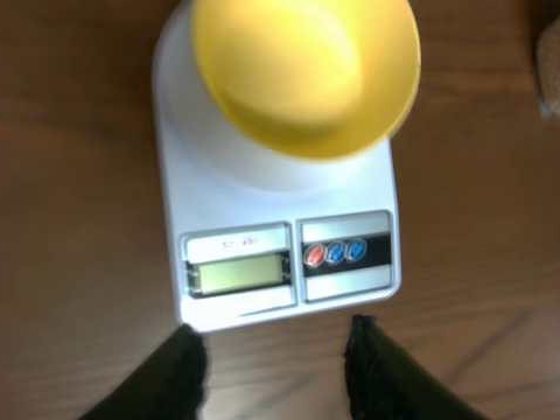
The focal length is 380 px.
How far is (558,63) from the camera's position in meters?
0.304

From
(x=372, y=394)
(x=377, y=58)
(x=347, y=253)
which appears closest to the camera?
(x=372, y=394)

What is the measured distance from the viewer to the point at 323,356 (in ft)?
0.877

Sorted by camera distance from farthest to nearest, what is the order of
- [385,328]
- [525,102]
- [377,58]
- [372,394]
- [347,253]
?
[525,102] > [385,328] > [347,253] > [377,58] > [372,394]

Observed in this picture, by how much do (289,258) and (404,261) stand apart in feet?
0.323

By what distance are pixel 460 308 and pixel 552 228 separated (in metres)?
0.116

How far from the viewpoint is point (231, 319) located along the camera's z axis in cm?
23.5

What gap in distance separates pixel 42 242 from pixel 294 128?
6.39 inches

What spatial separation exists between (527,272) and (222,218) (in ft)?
0.868

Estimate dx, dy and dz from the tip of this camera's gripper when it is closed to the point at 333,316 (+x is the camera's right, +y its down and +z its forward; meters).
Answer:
(0.040, 0.042, 0.174)

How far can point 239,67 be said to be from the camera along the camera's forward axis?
8.40 inches

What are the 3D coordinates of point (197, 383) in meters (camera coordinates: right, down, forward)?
(-0.019, 0.039, 0.086)

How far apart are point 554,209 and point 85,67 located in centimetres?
38.2

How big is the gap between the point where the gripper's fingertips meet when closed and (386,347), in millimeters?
31

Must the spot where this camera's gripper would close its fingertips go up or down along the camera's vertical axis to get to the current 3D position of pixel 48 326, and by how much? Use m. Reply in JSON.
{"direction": "down", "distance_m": 0.034}

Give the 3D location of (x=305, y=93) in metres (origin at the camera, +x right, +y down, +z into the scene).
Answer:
(0.015, -0.069, 0.225)

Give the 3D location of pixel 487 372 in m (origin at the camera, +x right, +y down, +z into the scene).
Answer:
(0.167, 0.132, 0.306)

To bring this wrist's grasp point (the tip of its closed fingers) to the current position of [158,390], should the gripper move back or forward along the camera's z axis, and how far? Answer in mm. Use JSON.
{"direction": "back", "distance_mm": 36}

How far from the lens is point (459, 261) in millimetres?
301

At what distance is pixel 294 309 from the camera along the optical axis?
24.7 cm

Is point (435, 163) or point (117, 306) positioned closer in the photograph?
point (117, 306)

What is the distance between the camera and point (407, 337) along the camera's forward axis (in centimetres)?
28.6

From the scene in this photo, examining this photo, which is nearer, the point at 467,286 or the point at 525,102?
the point at 467,286

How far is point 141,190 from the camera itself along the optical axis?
9.29 inches

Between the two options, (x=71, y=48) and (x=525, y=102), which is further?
(x=525, y=102)

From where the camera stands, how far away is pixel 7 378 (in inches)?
8.37

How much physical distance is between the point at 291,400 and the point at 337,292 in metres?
0.082
